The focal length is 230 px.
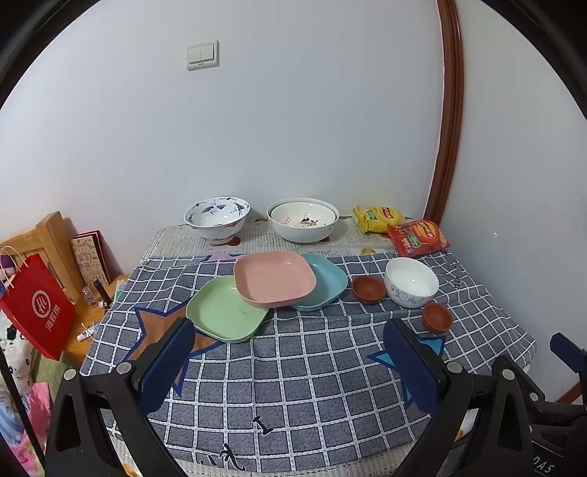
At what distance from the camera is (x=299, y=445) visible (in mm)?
215

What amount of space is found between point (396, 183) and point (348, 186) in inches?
7.40

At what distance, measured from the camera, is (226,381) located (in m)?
0.285

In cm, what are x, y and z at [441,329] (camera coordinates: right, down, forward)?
(29.3, 14.3, 34.7)

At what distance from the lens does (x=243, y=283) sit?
41.3 centimetres

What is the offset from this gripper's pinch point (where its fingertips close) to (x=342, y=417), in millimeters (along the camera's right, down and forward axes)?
(73, 189, 117)

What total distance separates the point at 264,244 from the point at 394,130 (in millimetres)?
556

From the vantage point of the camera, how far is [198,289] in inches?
17.20

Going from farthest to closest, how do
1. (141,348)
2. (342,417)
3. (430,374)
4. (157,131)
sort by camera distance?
(157,131), (141,348), (342,417), (430,374)

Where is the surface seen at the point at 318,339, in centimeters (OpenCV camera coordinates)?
(4.8, 14.1, 35.6)

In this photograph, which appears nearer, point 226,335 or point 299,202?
point 226,335

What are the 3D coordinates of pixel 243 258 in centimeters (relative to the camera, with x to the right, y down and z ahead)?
(-9.2, 0.7, 44.4)

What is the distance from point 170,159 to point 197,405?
624mm

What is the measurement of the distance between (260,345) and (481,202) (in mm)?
762

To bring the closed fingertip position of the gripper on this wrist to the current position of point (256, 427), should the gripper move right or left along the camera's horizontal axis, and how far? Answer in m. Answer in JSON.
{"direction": "left", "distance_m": 0.044}

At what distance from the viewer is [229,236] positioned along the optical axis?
55.9cm

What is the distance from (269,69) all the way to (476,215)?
30.58 inches

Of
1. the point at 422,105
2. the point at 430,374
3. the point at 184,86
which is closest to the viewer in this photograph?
the point at 430,374

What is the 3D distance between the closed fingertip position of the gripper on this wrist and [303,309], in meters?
0.272

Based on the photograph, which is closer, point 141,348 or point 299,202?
point 141,348

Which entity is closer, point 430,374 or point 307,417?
point 430,374

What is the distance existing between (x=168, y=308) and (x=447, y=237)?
2.996 ft

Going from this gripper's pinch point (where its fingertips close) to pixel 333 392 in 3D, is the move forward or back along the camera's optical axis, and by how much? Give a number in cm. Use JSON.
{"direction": "forward", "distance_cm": 15.1}

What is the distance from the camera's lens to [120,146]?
0.490 metres

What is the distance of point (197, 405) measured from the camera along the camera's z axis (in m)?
0.250

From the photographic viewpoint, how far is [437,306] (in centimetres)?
37.8

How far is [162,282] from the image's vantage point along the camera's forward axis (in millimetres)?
443
